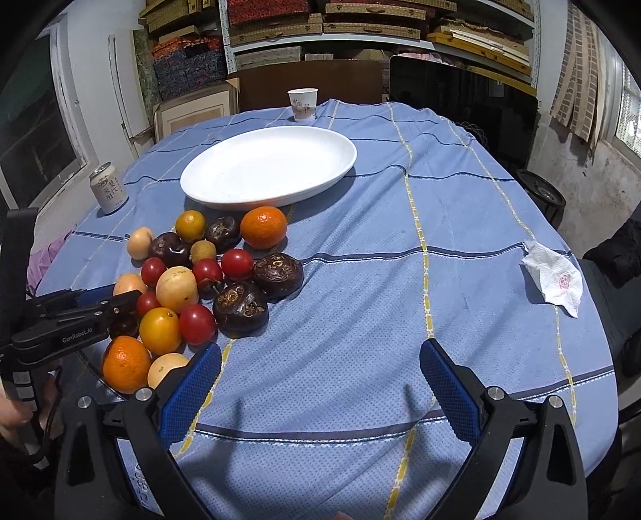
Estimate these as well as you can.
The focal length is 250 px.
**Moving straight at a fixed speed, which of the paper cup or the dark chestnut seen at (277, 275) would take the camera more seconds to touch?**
the paper cup

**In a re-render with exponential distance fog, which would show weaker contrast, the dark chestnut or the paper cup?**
the paper cup

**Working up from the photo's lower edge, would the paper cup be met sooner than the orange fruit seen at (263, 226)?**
no

